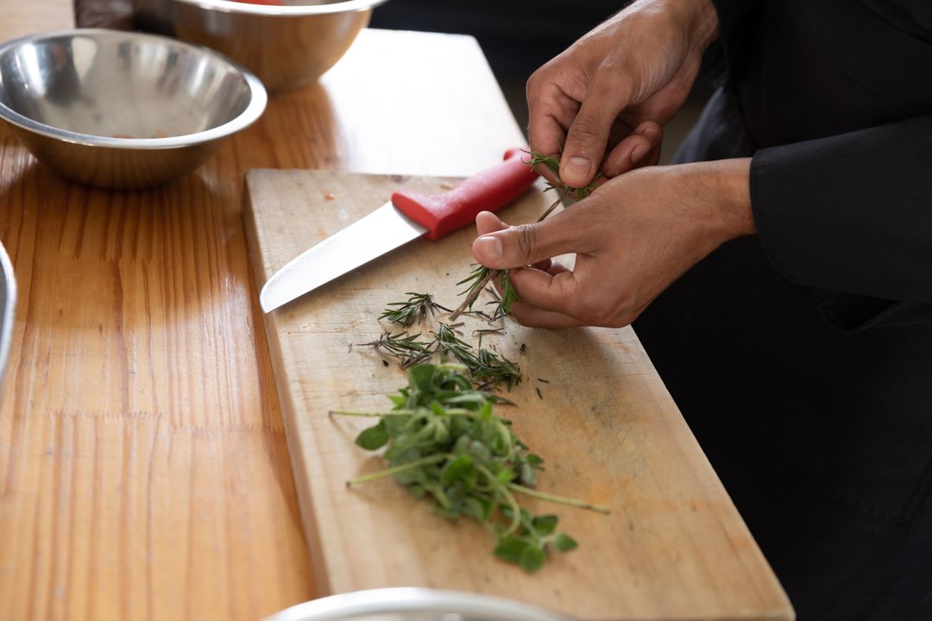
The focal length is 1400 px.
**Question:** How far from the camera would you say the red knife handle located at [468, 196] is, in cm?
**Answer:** Depth: 111.7 centimeters.

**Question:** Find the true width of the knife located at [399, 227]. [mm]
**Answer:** Probably around 34 millimeters.

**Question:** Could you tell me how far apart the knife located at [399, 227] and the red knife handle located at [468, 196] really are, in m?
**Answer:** I get 0.074 meters.

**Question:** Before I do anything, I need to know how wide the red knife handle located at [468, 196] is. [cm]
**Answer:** 3.1 centimeters wide.

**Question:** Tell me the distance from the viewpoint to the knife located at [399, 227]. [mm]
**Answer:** About 1073 millimeters.

